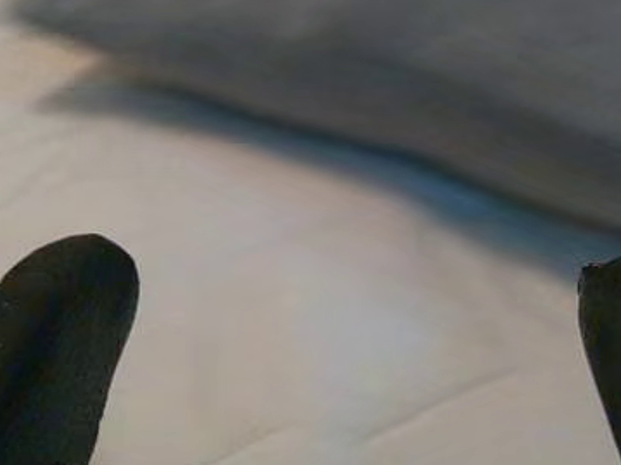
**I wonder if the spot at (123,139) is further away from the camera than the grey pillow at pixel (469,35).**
yes

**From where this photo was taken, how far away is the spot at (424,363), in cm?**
30.8 cm

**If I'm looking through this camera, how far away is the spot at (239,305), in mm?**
329 mm

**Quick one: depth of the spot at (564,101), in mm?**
272 mm

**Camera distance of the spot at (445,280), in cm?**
33.6 cm

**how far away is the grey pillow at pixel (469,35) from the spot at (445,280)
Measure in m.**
0.114 m

